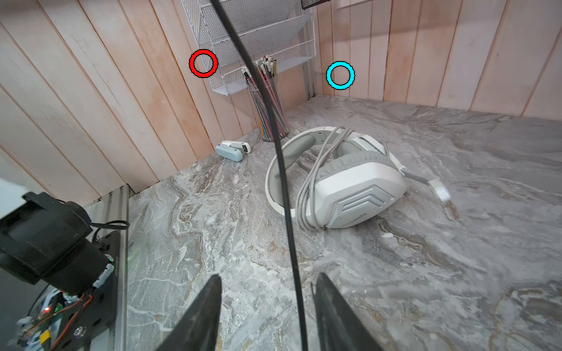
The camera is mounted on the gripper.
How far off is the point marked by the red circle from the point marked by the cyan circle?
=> about 45.5 cm
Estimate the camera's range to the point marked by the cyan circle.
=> about 68.6 cm
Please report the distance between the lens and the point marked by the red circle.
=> about 55.7 cm
